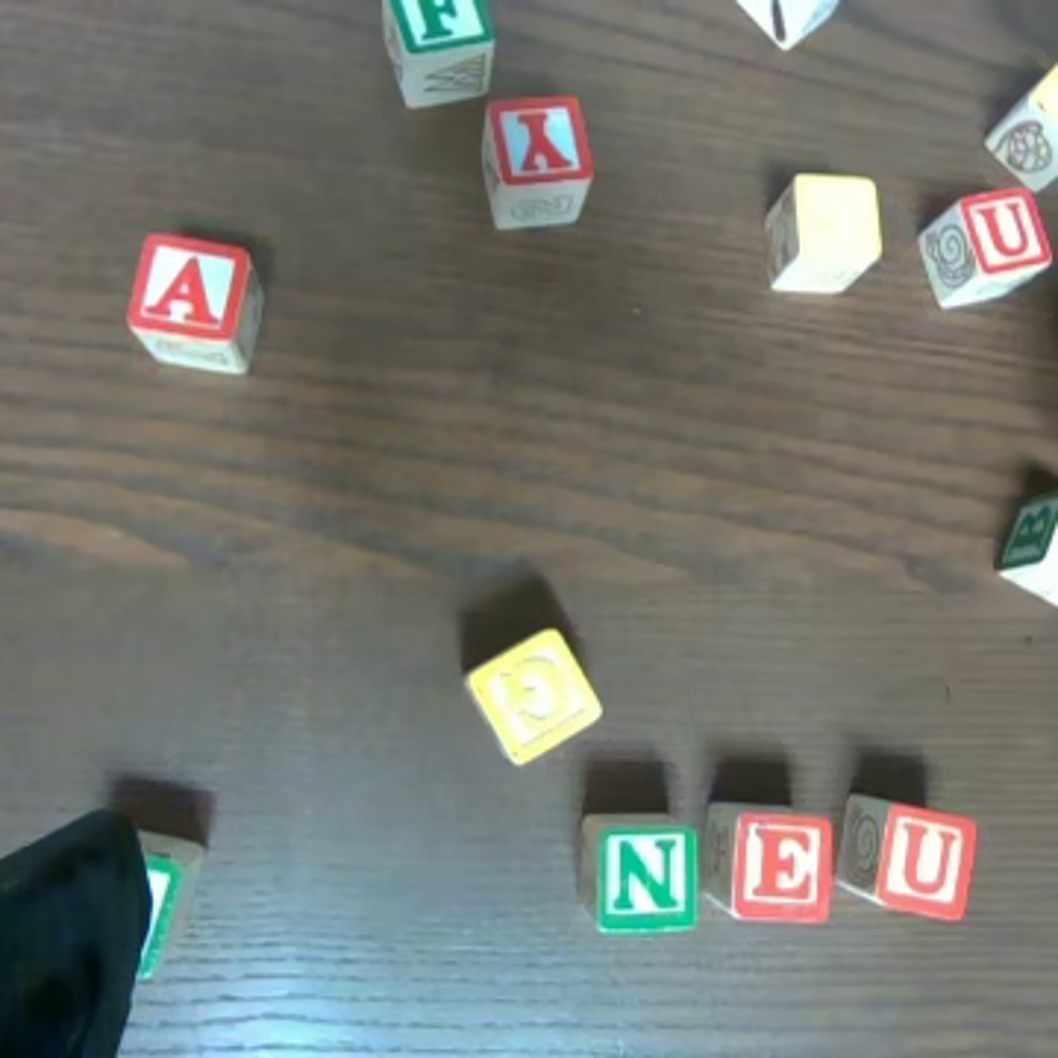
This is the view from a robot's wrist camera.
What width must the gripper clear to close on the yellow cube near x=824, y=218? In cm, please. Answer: My estimate is 3.8 cm.
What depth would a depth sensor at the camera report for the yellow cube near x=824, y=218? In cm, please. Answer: Maybe 32.1 cm.
